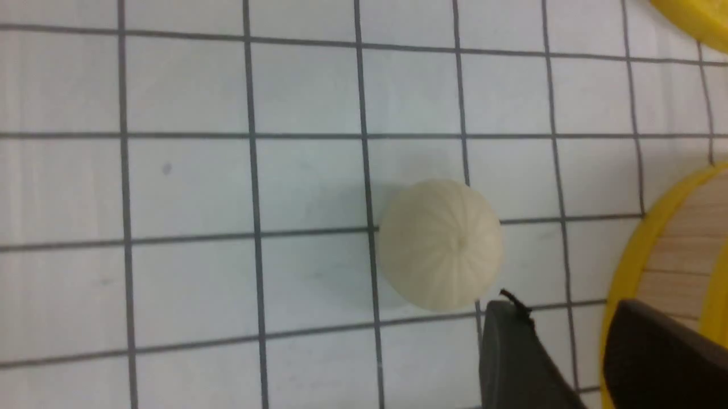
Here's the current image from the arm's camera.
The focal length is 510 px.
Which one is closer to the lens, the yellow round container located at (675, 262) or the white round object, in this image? the white round object
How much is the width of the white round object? approximately 2.0 inches
